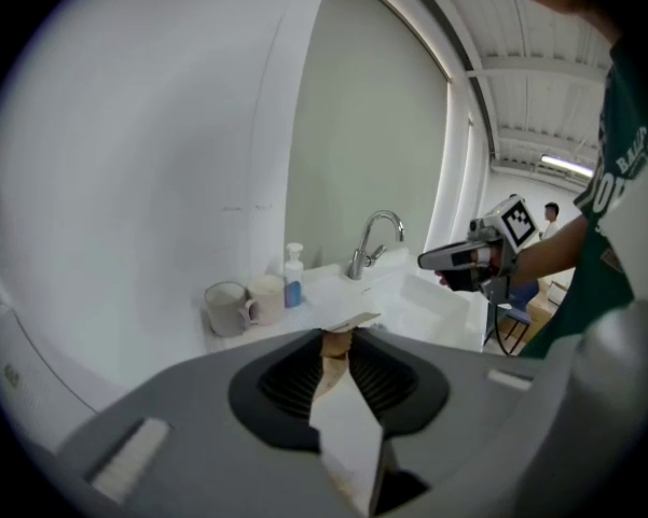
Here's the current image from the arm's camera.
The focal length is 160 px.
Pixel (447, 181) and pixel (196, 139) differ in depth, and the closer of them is pixel (196, 139).
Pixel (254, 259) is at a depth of 40 centimeters.
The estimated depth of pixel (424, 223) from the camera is 128 centimeters.
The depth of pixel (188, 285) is 32 centimeters.
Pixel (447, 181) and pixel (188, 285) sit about 189 centimeters from each other.
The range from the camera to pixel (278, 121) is 29 centimeters.
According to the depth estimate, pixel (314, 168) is 54 centimeters from the camera.
